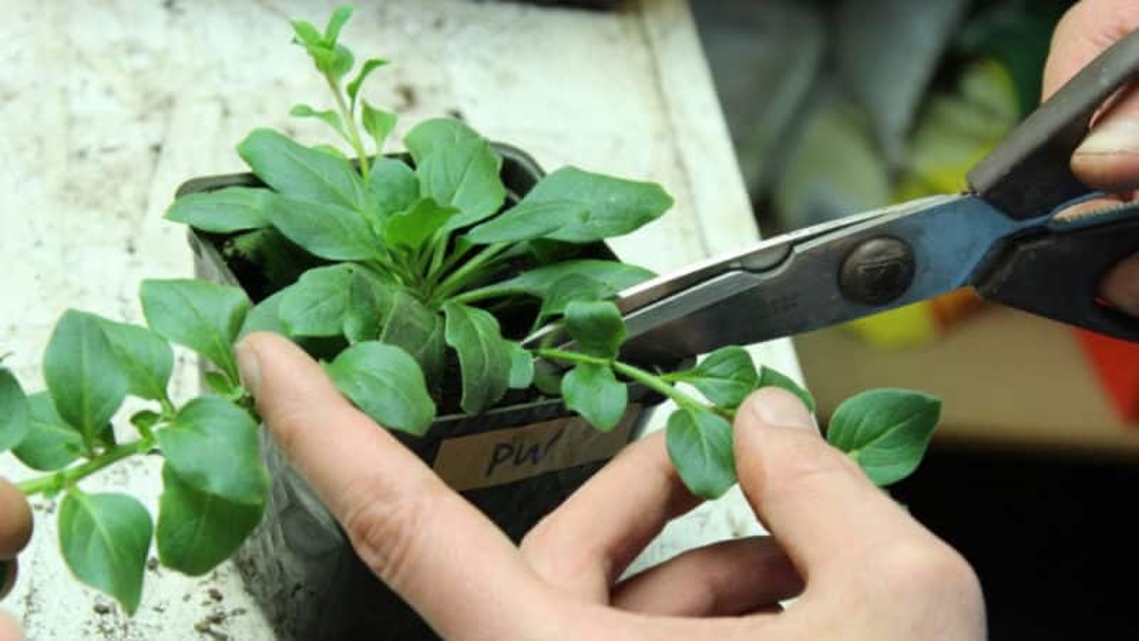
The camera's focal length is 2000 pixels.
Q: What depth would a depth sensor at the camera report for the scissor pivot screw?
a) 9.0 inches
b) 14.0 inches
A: b
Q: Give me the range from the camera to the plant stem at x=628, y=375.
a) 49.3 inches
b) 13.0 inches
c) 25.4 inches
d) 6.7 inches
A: b
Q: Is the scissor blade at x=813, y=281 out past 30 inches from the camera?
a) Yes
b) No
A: b
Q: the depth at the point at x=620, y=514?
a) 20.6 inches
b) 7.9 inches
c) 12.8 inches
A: c
